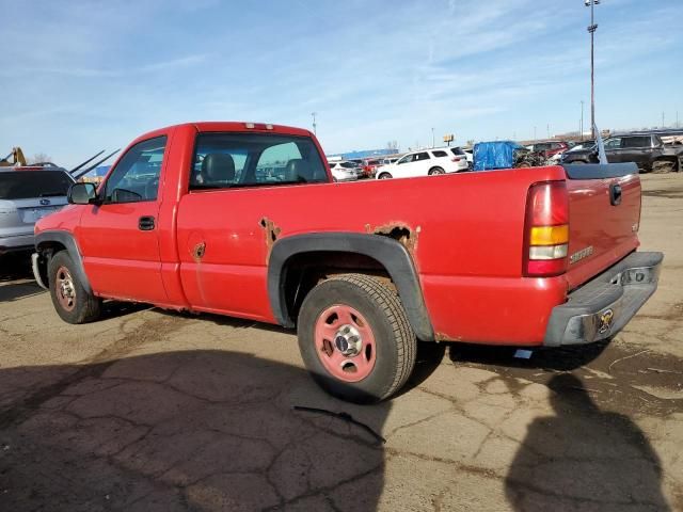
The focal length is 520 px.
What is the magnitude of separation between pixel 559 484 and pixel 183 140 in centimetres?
344

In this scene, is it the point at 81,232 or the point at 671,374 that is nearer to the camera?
the point at 671,374

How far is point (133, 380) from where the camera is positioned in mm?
3912

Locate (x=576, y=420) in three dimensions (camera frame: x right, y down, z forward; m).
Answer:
(1.33, 0.93, 2.95)

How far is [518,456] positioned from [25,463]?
103 inches

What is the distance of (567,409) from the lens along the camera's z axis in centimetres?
309

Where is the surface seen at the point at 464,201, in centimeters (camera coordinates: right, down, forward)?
(62, -28, 261)

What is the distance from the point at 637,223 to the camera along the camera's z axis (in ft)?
12.6

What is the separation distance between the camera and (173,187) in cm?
402

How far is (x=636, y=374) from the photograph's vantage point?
11.4 ft

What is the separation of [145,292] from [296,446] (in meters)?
2.22

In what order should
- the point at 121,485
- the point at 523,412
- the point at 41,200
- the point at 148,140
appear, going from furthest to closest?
the point at 41,200 → the point at 148,140 → the point at 523,412 → the point at 121,485

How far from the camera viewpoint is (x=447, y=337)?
9.48 ft

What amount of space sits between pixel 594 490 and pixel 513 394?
1.01 m

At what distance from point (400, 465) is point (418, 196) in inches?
54.2

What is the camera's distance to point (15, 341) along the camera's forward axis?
5051mm

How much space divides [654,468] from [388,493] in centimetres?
126

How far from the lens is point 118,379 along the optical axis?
395 cm

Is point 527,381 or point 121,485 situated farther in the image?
point 527,381

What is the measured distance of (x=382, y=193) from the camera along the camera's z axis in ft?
9.50

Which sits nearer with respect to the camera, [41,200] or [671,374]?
[671,374]

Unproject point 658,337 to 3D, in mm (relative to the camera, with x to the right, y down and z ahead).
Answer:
(2499, 643, 4105)

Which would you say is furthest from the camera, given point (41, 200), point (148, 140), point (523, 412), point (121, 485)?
point (41, 200)
